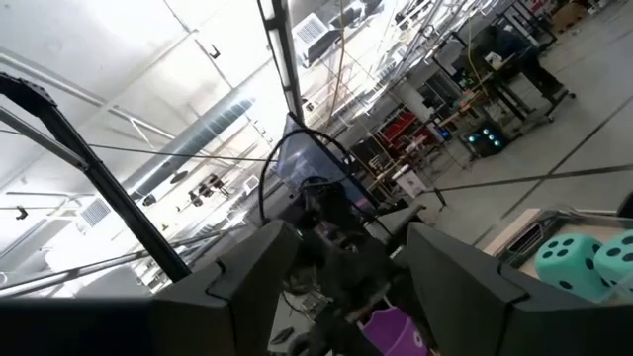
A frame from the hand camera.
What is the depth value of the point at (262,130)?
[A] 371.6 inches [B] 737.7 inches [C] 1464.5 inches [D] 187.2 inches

D

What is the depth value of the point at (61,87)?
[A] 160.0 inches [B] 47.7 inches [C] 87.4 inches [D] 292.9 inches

C

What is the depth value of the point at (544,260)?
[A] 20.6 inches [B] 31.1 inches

A

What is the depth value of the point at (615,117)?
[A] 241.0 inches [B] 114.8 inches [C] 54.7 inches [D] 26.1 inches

B

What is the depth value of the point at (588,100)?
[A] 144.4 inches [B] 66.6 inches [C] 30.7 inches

A

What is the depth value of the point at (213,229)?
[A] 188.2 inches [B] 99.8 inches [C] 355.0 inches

A

